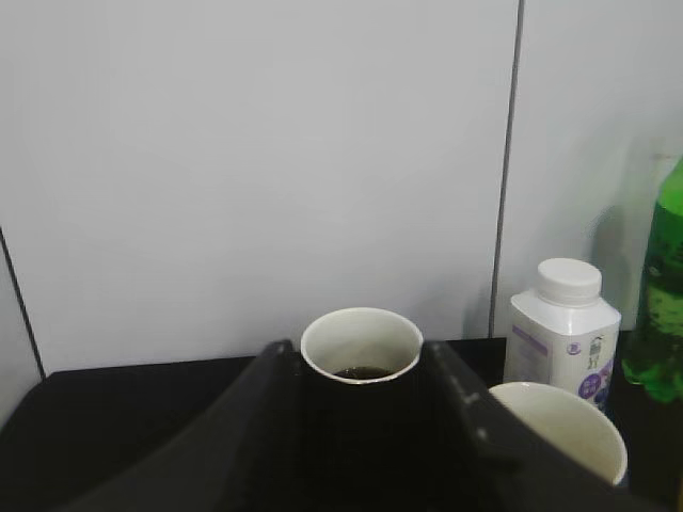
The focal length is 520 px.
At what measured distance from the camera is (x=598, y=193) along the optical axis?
0.408 metres

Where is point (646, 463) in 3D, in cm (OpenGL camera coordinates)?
(17.9, -13.2, -31.1)

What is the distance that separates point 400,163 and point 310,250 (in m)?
0.098

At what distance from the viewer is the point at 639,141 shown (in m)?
0.391

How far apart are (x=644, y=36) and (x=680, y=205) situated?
0.128 m

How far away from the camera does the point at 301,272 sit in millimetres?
422

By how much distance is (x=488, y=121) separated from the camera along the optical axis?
0.378 metres

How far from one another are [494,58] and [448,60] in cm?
3.2

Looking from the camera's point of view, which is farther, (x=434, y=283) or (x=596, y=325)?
(x=434, y=283)

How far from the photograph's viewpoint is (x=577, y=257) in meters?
0.430

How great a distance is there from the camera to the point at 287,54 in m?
0.362

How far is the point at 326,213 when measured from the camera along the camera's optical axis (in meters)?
0.403

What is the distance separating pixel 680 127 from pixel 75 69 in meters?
0.431

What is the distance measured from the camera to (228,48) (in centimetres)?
35.9

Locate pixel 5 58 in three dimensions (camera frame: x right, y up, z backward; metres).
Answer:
(-0.226, 0.121, -0.356)
